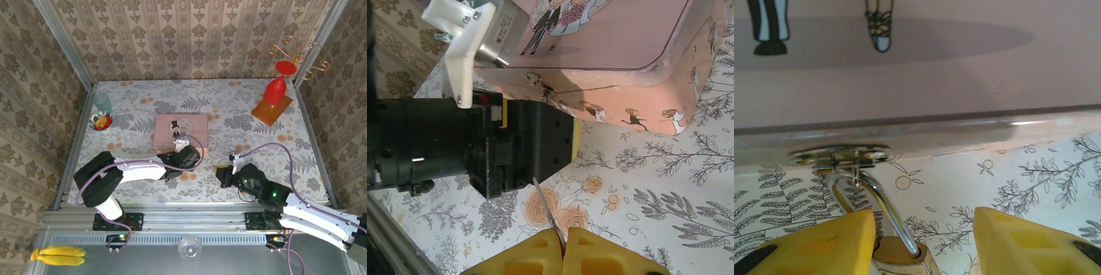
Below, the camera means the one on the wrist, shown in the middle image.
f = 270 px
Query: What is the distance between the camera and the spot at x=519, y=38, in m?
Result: 0.188 meters
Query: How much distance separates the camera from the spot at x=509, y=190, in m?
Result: 0.183 meters
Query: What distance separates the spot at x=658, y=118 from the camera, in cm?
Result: 21.2 centimeters
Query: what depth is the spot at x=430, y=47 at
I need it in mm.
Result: 723 millimeters
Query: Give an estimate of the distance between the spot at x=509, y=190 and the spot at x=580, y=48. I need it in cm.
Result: 12.6 centimeters
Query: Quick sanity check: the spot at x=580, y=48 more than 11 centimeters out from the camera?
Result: Yes
